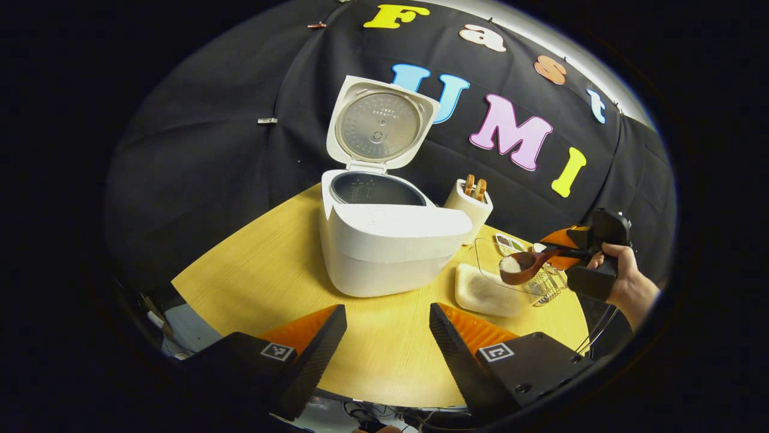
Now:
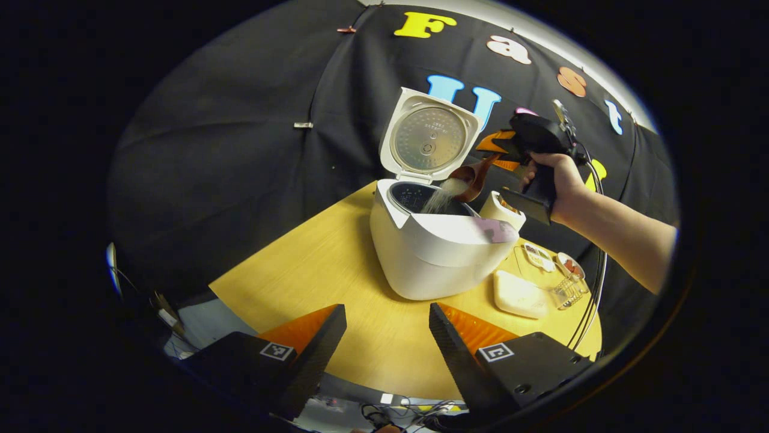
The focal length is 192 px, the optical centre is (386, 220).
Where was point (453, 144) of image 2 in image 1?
[406, 130]
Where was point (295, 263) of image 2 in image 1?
[244, 259]
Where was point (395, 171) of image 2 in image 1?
[344, 161]
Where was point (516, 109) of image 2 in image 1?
[486, 96]
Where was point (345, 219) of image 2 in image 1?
[300, 213]
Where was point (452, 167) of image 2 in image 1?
[408, 154]
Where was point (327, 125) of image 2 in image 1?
[292, 119]
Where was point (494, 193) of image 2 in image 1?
[459, 182]
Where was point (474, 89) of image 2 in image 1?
[441, 76]
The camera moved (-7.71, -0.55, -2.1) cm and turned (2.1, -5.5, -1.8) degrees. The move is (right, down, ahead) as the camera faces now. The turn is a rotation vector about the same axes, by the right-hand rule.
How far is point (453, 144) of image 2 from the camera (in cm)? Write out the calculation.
In image 1: (406, 130)
Lens distortion: too large to triangulate
Depth ≈ 44.7 cm
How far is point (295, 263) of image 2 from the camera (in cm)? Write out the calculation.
In image 1: (244, 259)
Lens distortion: too large to triangulate
Depth ≈ 35.2 cm
